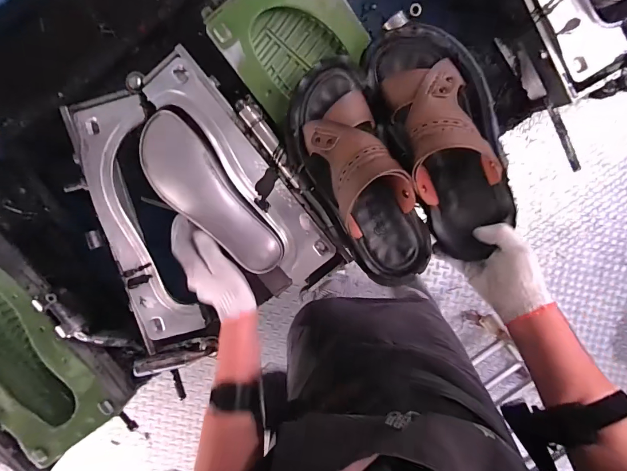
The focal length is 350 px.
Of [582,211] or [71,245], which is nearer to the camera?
[71,245]

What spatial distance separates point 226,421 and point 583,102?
147.6 cm

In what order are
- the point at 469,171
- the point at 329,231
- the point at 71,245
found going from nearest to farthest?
the point at 469,171 < the point at 329,231 < the point at 71,245

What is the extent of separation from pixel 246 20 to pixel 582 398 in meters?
0.564

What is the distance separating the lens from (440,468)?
0.231 m

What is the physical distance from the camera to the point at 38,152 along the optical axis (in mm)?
583

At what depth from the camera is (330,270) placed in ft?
1.668

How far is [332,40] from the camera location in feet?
1.598

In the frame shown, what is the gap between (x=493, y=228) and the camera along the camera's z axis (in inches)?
15.93

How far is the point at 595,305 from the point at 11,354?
1.711 meters

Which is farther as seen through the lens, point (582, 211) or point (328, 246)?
point (582, 211)

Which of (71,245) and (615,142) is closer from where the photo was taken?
(71,245)

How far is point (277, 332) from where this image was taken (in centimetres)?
128.7

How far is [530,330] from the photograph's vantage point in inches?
15.28

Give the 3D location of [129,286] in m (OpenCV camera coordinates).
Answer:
(-0.265, 0.073, 0.506)

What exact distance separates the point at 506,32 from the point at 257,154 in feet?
1.549

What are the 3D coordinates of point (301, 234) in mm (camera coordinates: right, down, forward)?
(-17, -2, 495)

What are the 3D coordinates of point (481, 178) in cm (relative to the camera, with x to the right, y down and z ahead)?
(20.2, -6.8, 42.1)

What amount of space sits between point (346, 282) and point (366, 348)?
63.1 centimetres

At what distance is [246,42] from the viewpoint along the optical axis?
0.453 meters

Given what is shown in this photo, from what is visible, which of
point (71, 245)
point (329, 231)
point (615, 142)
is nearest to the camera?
point (329, 231)

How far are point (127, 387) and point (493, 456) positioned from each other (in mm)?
514

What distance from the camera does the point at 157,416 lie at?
25.89 inches
